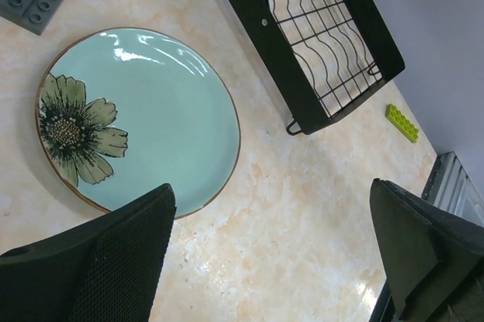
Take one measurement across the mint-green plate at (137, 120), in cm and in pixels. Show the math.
Real size ≈ 19.5 cm
Edges: (37, 111), (239, 130)
Size in the image = √((239 − 37)² + (130 − 111)²) = 203 px
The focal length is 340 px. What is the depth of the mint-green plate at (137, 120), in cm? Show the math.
Distance = focal length × real size / size in the image = 340 × 19.5 / 203 = 32.7 cm
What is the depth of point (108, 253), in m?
0.088
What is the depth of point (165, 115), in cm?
36.0
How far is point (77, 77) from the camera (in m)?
0.306
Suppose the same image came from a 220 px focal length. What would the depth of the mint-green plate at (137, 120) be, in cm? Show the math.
Distance = focal length × real size / size in the image = 220 × 19.5 / 203 = 21.1 cm
